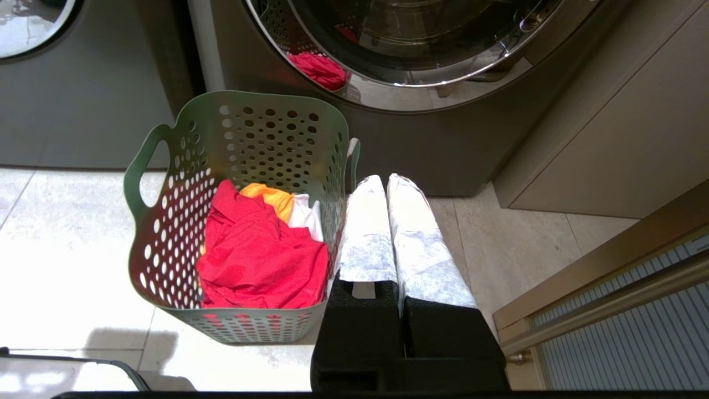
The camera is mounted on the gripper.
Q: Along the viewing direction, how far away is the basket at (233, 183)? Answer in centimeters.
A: 76.1 cm
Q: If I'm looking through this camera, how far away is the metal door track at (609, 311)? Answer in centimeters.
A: 41.9 cm
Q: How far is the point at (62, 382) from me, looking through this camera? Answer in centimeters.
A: 38.5 cm
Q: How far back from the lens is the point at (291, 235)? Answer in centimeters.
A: 71.1 cm
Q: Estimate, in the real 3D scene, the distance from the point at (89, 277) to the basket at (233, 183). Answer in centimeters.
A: 32.8 cm
